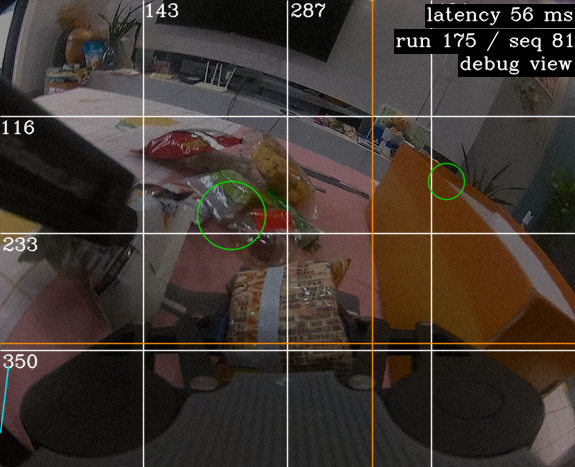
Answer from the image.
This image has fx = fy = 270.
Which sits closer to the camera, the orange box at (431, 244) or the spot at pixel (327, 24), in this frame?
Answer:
orange box at (431, 244)
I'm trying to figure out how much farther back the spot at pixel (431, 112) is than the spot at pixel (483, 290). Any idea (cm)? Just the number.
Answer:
136.3
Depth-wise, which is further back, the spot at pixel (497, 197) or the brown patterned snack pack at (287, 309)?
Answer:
spot at pixel (497, 197)
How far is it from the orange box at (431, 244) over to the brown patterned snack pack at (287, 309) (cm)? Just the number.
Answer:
14.1
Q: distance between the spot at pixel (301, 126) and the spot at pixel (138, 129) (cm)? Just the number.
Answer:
122.5
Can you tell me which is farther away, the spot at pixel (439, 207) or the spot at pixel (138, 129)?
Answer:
spot at pixel (138, 129)
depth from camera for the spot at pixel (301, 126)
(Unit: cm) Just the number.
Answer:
144.3
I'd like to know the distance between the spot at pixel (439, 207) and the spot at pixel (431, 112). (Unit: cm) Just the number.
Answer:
178.4
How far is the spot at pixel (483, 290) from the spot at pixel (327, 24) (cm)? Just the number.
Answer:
171.3
